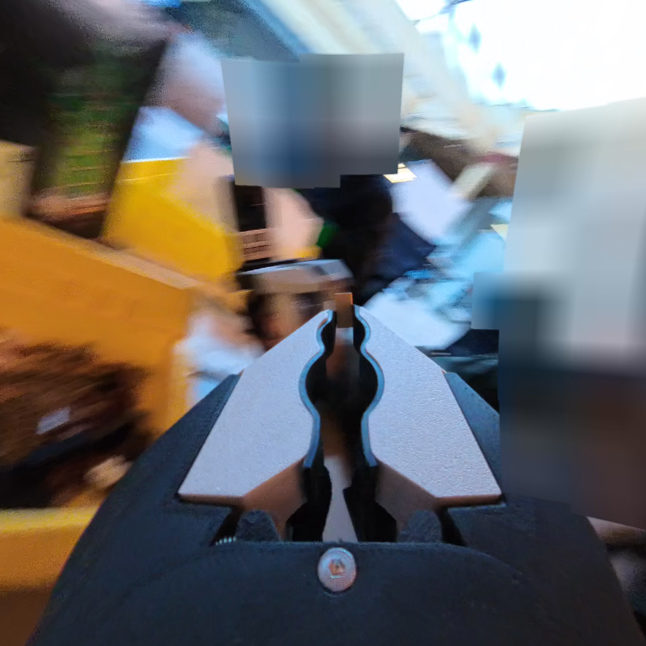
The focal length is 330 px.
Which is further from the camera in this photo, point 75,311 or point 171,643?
point 75,311

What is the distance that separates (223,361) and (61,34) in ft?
1.001

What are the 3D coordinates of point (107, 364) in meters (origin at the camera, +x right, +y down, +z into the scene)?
(-0.195, 0.041, 0.318)

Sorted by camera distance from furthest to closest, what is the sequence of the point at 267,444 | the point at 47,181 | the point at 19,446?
the point at 47,181, the point at 19,446, the point at 267,444

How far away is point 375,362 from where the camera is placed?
99 mm

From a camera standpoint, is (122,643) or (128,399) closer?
(122,643)

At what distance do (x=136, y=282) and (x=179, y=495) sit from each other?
276 millimetres

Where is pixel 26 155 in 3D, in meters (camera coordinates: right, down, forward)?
(-0.245, -0.138, 0.306)

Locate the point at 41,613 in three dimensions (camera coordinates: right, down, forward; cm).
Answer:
(-14.9, 15.7, 18.0)

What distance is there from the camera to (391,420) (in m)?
0.078

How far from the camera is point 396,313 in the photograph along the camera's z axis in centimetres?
405.6

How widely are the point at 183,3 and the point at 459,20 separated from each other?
3927 mm

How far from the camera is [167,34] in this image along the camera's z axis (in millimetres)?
342

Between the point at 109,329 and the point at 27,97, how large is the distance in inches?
7.26

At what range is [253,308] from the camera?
28.0 centimetres

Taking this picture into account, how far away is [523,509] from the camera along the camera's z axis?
5.7 cm

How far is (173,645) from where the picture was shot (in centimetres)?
4.2

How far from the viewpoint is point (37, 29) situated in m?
0.263

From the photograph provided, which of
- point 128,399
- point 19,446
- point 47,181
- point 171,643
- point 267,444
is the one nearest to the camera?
point 171,643

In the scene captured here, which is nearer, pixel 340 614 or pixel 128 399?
pixel 340 614

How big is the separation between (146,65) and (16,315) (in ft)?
0.848

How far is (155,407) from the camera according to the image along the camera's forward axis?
0.305m
